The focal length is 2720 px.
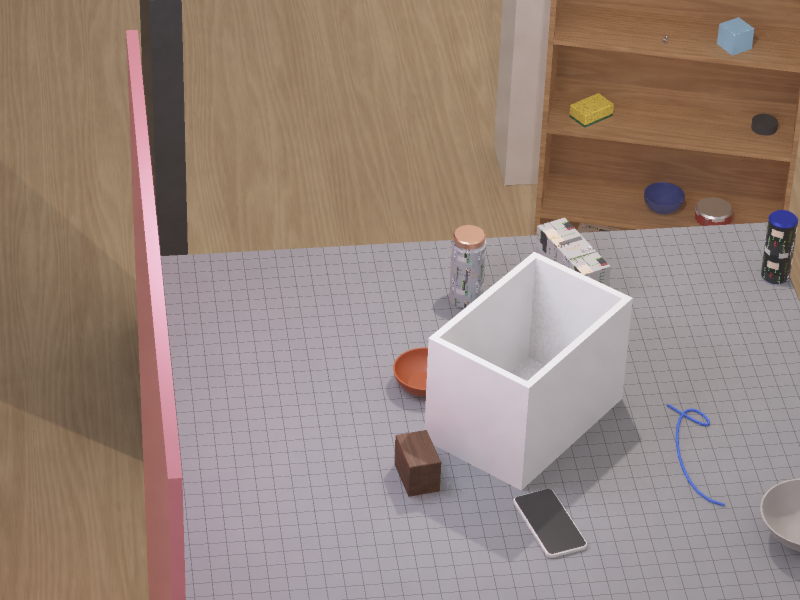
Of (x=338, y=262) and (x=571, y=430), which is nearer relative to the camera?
(x=571, y=430)

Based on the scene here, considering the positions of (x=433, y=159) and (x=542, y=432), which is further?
(x=433, y=159)

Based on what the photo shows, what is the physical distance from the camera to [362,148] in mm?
6864

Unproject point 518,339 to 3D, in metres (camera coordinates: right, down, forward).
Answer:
(0.204, 0.068, 4.670)

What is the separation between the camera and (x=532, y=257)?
181.03 inches

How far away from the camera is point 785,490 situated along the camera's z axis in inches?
174.29

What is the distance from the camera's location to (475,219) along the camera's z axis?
6.641m

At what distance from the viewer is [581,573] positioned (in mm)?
4314

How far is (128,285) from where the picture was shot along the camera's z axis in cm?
639.7

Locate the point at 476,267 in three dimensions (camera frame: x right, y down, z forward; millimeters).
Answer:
(135, -57, 4776)

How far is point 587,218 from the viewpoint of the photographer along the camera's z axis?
623.8cm

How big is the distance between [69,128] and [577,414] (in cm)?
270.2

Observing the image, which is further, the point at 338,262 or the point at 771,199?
the point at 771,199

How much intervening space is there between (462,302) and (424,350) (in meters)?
0.170

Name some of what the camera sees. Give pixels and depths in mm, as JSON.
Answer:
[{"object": "phone", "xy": [550, 523], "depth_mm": 4392}, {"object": "jar", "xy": [467, 265], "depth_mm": 4769}]

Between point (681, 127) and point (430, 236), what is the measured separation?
0.763 metres

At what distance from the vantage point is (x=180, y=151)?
5372 mm

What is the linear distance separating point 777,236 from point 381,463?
2.867ft
